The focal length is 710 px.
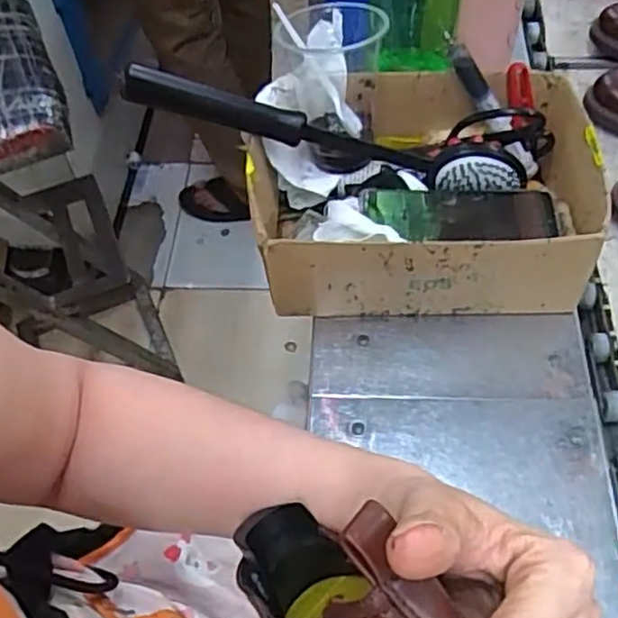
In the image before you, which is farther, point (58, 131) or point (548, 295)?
point (58, 131)

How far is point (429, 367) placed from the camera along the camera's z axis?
1.959 ft

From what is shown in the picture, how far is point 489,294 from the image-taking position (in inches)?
23.01

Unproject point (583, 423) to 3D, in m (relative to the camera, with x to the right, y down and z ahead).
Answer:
(0.216, 0.091, 0.551)

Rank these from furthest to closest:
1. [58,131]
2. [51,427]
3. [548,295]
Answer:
[58,131] > [548,295] > [51,427]

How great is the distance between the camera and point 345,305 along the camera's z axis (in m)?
0.60

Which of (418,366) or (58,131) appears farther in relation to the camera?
(58,131)

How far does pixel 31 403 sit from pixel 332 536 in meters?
0.15

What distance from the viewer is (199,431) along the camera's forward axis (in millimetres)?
340

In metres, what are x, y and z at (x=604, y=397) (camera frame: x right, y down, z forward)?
(0.254, 0.076, 0.599)

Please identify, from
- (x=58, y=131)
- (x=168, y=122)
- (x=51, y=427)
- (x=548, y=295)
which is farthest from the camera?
(x=168, y=122)

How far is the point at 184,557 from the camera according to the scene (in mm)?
484

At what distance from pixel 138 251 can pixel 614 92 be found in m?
1.12

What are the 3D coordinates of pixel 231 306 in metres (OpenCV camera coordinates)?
(-0.165, -0.003, 1.542)

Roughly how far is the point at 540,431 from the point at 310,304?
212mm

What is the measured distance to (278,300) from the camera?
60.2 cm

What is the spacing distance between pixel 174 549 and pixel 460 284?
0.967ft

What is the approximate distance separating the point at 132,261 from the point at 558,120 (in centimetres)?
113.2

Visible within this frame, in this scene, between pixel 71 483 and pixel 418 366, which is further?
pixel 418 366

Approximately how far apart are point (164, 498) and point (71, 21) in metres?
1.18

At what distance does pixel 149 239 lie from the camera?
1.65m

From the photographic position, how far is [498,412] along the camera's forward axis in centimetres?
56.8

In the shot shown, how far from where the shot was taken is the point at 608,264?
2.199 ft
